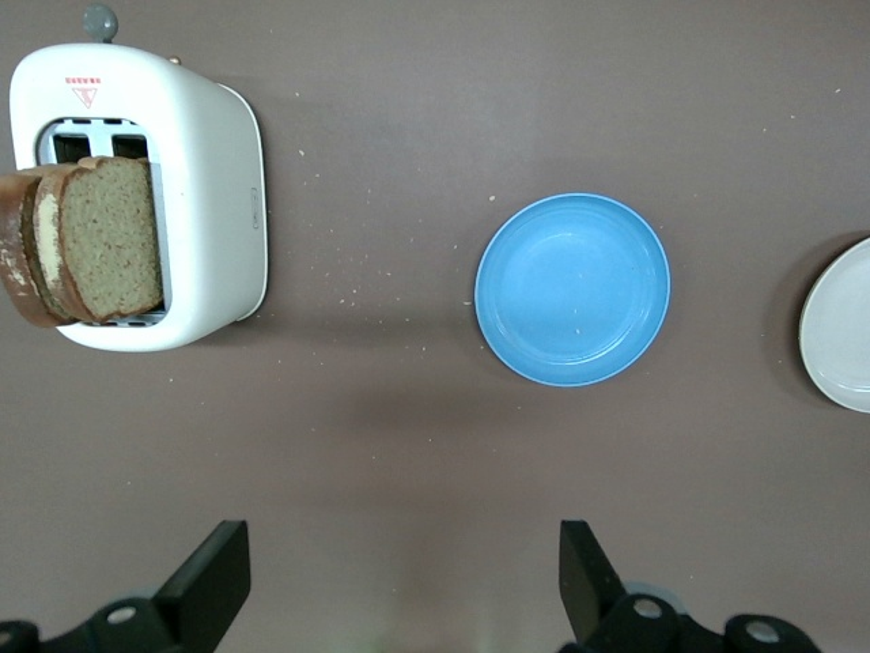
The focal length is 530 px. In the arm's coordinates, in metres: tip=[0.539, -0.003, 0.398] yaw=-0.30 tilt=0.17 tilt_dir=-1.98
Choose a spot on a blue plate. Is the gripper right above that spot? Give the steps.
Blue plate: pixel (571, 289)
Spot straight below the gripper: (436, 291)
Error right in the picture ≈ 0.141 m
Error up in the picture ≈ 0.001 m
Picture right, in the arm's axes = (cos(yaw), sin(yaw)) = (cos(-0.30), sin(-0.30)) = (0.955, -0.296)
Picture up, in the arm's axes = (-sin(yaw), cos(yaw)) = (0.296, 0.955)
Move = error right × picture right + error up × picture up = 0.141 × (0.955, -0.296) + 0.001 × (0.296, 0.955) = (0.135, -0.041) m
Target = tip + move = (0.539, -0.003) + (0.135, -0.041) = (0.674, -0.044) m
Distance to move = √(0.135² + (-0.041)²) = 0.141 m
Lined up (within 0.02 m)? 0.141 ≥ 0.02, so no
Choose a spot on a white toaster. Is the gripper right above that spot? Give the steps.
White toaster: pixel (219, 178)
Spot straight below the gripper: (436, 291)
Error right in the picture ≈ -0.167 m
Error up in the picture ≈ 0.117 m
Picture right, in the arm's axes = (cos(yaw), sin(yaw)) = (cos(-0.30), sin(-0.30)) = (0.955, -0.296)
Picture up, in the arm's axes = (-sin(yaw), cos(yaw)) = (0.296, 0.955)
Move = error right × picture right + error up × picture up = -0.167 × (0.955, -0.296) + 0.117 × (0.296, 0.955) = (-0.125, 0.161) m
Target = tip + move = (0.539, -0.003) + (-0.125, 0.161) = (0.414, 0.158) m
Distance to move = √((-0.125)² + 0.161²) = 0.204 m
Lined up (within 0.02 m)? 0.204 ≥ 0.02, so no
